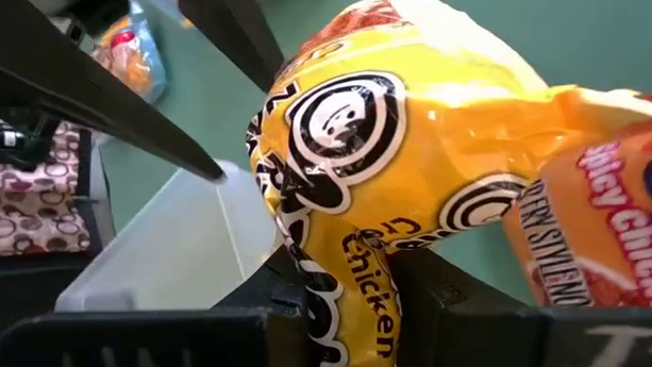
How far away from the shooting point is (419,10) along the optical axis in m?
0.082

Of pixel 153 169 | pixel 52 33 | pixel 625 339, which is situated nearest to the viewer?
pixel 625 339

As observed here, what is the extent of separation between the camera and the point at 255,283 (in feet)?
0.221

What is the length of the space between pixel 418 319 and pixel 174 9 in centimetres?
32.2

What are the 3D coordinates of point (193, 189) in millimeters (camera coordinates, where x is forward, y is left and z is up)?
(203, 78, -4)

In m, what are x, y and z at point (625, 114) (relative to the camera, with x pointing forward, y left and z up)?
(0.061, -0.053, 0.012)

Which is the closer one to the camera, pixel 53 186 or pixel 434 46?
pixel 434 46

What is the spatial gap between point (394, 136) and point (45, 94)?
0.094 metres

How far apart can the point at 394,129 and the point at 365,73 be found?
14mm

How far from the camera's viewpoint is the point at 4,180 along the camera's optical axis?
214.4cm

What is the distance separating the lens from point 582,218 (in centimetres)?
11.1

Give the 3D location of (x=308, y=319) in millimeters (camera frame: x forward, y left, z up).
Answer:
(68, 3, -27)

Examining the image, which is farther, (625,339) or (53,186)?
(53,186)

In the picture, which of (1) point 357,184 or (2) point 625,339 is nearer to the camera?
(2) point 625,339

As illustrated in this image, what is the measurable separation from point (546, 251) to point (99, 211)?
9.609 feet

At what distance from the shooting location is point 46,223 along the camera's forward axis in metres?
2.181

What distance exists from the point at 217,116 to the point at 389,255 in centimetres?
23.8

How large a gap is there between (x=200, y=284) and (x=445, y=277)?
10.12 inches

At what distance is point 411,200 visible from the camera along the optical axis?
6.3 cm

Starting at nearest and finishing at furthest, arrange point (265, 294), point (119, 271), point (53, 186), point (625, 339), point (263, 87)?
point (625, 339)
point (265, 294)
point (263, 87)
point (119, 271)
point (53, 186)

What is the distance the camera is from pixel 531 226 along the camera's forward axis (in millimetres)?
125

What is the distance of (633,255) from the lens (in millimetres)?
101

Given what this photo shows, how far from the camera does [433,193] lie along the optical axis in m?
0.062
